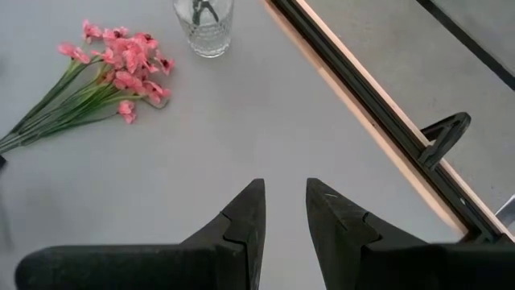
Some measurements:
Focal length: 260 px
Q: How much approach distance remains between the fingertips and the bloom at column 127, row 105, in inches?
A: 9.1 inches
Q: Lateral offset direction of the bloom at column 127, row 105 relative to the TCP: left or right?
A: Left
